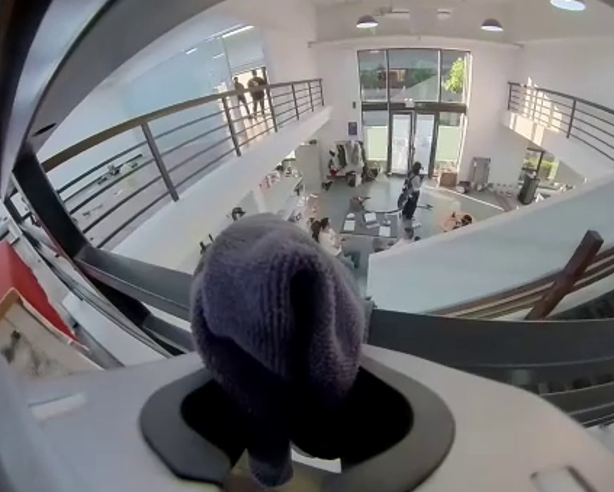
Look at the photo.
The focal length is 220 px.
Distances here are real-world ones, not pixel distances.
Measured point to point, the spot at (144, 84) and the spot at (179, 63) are 138 centimeters apart.
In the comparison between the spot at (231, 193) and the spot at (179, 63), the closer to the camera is the spot at (231, 193).
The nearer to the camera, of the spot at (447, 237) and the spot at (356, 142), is the spot at (447, 237).
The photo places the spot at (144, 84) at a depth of 408 centimeters.
